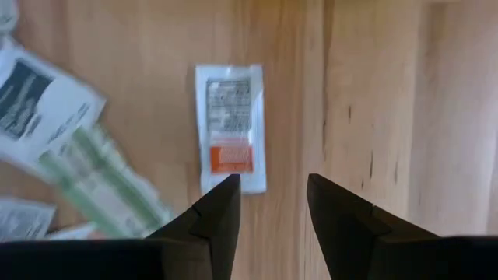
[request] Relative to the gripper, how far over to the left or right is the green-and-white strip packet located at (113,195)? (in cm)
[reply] Left: 8.3cm
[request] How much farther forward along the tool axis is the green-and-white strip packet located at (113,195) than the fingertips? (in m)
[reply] 0.016m
